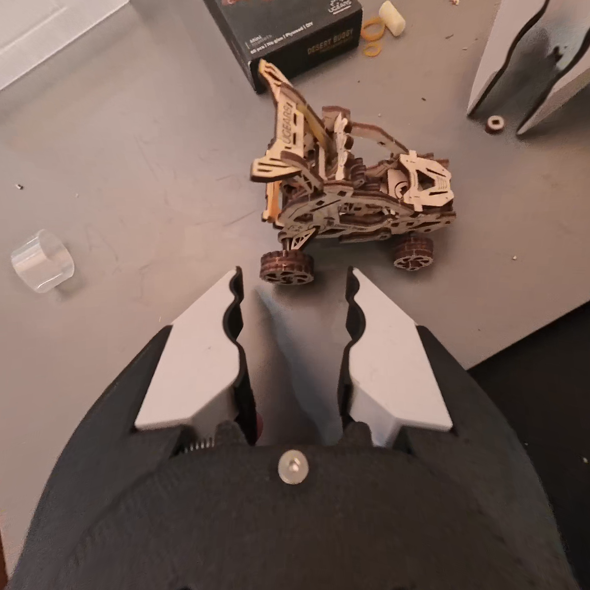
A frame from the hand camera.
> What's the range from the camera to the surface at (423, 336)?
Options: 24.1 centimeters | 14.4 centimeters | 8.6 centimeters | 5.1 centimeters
8.6 centimeters
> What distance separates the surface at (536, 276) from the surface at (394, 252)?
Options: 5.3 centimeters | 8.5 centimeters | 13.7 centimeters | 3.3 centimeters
8.5 centimeters
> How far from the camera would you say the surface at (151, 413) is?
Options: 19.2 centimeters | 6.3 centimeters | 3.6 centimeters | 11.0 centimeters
6.3 centimeters
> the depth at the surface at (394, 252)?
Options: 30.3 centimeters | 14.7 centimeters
14.7 centimeters
